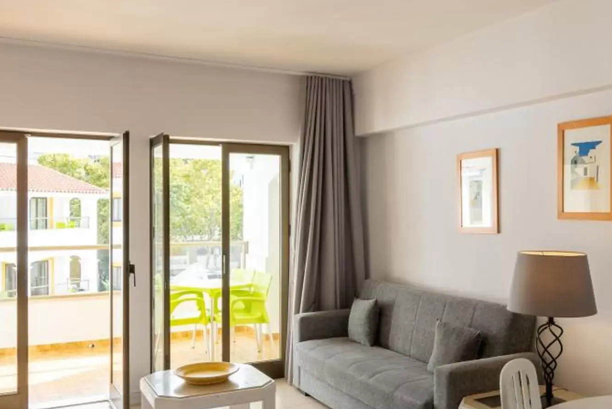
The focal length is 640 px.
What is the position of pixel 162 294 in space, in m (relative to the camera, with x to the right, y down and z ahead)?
(-1.08, 0.68, 4.70)

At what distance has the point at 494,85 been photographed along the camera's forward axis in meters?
4.26

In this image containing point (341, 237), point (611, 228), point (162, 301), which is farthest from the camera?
point (341, 237)

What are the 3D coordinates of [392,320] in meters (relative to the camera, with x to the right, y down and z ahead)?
(0.65, 0.89, 4.86)

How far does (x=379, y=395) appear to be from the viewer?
12.8ft

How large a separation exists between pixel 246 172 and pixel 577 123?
268 cm

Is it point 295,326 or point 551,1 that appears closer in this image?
point 551,1

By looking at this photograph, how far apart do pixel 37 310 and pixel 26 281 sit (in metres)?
1.72

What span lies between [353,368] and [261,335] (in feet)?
5.11

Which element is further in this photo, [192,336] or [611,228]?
[192,336]

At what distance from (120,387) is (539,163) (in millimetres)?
3298

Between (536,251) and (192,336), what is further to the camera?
(192,336)

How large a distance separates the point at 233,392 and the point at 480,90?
98.6 inches

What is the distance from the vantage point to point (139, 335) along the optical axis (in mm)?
4832

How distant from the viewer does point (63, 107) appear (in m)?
4.60

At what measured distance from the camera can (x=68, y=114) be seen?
4.61 metres

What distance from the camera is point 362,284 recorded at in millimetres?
5533

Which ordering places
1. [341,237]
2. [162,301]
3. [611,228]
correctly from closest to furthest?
[611,228], [162,301], [341,237]

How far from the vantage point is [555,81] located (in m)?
3.84

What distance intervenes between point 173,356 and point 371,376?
2.00 meters

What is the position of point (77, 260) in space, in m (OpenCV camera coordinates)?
(-2.19, 0.54, 5.98)

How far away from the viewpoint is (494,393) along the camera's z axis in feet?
11.7

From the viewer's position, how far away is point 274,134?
18.0 feet
